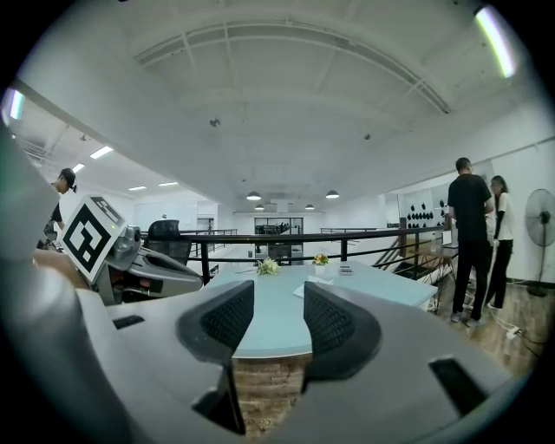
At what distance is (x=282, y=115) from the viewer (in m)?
2.397

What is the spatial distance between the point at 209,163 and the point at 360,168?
16.566ft

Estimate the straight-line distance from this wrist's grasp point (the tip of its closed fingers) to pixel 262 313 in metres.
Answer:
0.449

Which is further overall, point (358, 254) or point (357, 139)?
point (357, 139)

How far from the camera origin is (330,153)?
3.732 m

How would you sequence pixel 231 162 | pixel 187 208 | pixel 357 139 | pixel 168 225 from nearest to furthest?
1. pixel 168 225
2. pixel 357 139
3. pixel 231 162
4. pixel 187 208

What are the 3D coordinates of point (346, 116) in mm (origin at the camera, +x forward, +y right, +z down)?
(2297, 1537, -2316)

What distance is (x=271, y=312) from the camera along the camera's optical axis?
0.439m

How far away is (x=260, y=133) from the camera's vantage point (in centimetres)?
285.0

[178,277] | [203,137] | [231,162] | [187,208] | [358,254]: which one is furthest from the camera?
[187,208]

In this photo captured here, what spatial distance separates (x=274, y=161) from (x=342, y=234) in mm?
3548

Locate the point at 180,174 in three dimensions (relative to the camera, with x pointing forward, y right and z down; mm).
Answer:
(2793, -2471, -1142)

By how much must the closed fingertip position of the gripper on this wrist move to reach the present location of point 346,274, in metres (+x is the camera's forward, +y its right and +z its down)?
(0.675, 0.465, 0.315)

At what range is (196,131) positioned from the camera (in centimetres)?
240.0

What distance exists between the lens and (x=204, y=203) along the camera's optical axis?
17.931ft

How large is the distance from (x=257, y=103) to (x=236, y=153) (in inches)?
69.13

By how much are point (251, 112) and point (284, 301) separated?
3.144 metres

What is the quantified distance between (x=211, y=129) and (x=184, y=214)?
4.008 m

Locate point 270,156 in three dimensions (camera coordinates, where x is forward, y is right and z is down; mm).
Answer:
(3786, -242, -1936)

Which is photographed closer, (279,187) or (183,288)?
(183,288)

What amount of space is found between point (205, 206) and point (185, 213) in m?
0.928

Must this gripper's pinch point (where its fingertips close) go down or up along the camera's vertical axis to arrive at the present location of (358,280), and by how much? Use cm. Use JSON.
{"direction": "down", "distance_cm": 31.6}

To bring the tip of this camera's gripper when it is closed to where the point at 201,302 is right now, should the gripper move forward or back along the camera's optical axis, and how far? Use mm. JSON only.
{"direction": "back", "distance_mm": 43}

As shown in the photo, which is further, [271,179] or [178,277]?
[271,179]

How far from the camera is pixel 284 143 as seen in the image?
3287 millimetres

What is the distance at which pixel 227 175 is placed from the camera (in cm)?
458.6

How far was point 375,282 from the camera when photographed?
61.9 centimetres
